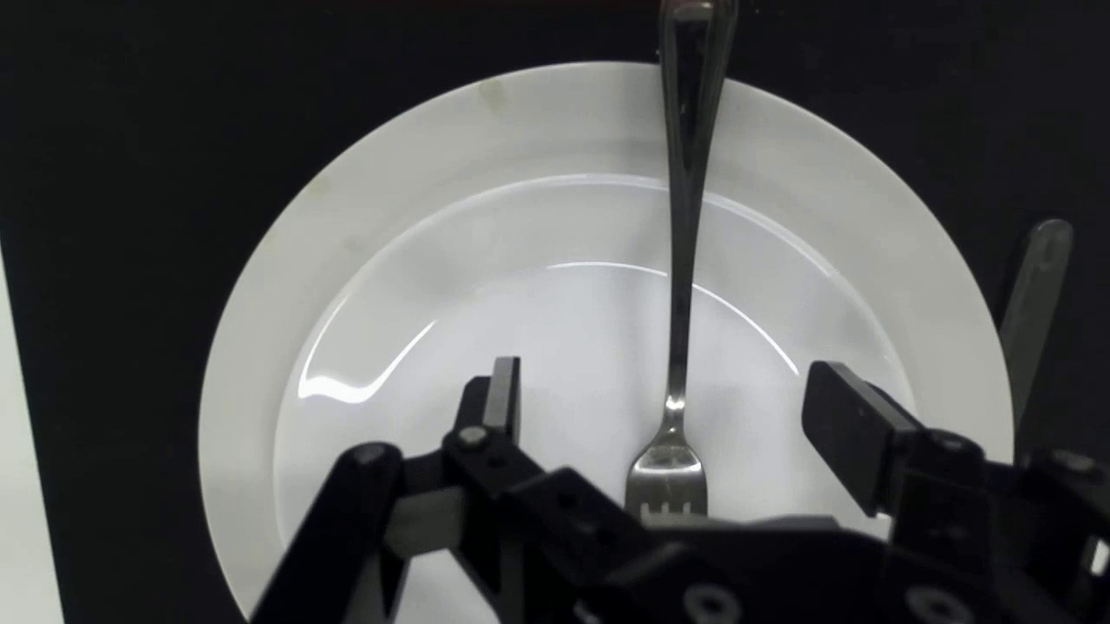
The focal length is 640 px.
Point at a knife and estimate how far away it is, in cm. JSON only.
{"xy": [1036, 302], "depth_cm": 19.9}
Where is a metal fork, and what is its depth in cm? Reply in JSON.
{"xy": [681, 286], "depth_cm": 18.2}
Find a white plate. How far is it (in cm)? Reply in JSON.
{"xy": [415, 164], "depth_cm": 18.1}
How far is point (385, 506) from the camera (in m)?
0.10
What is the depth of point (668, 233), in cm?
18.3
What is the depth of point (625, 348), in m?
0.20
